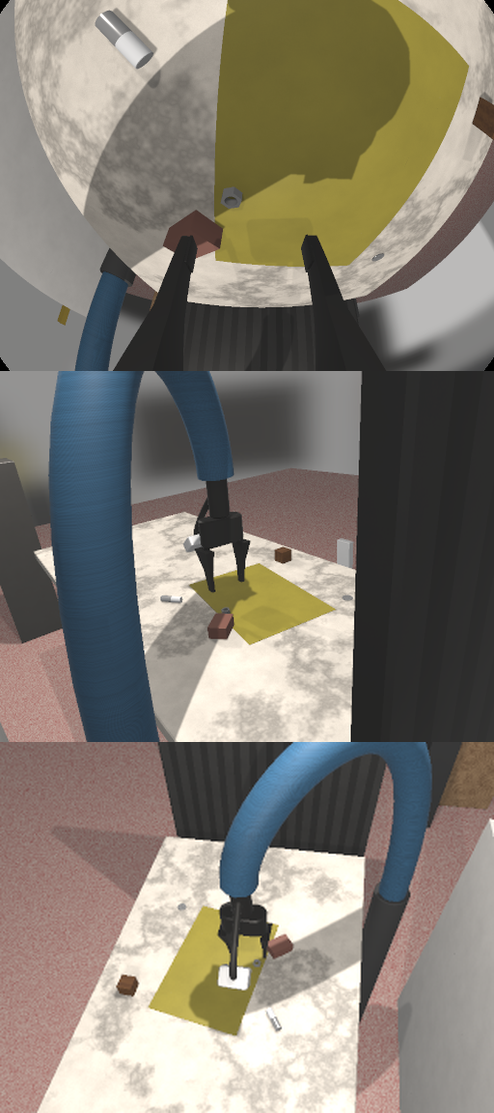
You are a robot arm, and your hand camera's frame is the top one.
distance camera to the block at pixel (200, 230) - 16.4 centimeters
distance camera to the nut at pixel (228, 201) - 15.9 centimeters
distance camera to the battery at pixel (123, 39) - 6.8 centimeters
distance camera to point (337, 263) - 24.2 centimeters
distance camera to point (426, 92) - 8.4 centimeters
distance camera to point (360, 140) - 11.9 centimeters
